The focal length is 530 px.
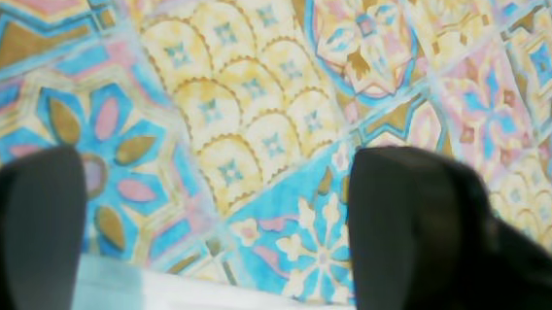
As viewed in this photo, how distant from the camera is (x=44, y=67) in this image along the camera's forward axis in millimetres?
193

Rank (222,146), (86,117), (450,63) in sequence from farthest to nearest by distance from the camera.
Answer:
1. (450,63)
2. (222,146)
3. (86,117)

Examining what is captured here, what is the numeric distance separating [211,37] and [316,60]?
0.063m

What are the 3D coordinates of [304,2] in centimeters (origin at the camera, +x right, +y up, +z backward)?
(1.4, 7.7, -28.1)

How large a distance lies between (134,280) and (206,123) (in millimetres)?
75

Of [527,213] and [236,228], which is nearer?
[236,228]

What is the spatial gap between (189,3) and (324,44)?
79mm

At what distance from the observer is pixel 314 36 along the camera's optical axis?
28.2 cm

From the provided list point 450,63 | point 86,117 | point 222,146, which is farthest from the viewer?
point 450,63

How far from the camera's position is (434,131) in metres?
0.334

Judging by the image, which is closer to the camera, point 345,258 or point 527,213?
point 345,258

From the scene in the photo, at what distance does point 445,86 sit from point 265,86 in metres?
0.143

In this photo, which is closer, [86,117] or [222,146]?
[86,117]

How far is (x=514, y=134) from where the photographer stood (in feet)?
1.278

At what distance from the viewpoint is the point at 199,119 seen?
231 mm

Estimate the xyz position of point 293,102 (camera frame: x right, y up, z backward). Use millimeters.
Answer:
(8, 25, -266)

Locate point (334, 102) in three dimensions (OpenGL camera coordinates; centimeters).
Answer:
(3.0, 2.7, -28.4)

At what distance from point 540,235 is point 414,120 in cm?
15.3

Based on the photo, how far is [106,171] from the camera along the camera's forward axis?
201 mm

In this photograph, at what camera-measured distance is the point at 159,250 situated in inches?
8.25

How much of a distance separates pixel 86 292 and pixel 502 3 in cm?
35.5

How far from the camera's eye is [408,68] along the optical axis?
12.86 inches

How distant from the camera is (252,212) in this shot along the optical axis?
0.241 meters
